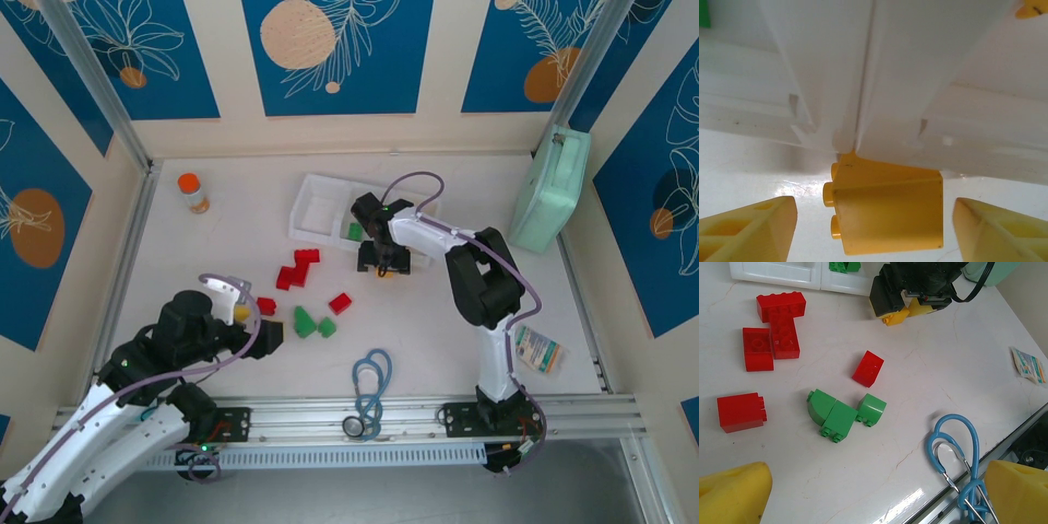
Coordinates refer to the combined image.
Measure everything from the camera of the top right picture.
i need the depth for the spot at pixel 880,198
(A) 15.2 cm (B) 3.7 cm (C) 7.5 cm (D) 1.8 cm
C
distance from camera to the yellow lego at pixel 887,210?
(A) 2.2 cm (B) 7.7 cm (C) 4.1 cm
B
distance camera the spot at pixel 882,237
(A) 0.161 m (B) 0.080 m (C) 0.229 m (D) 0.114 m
B
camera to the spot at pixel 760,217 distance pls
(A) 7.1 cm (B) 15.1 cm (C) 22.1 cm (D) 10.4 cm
A
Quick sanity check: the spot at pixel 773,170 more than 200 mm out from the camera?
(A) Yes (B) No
B
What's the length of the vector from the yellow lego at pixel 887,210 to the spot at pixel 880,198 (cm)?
0.5 cm.
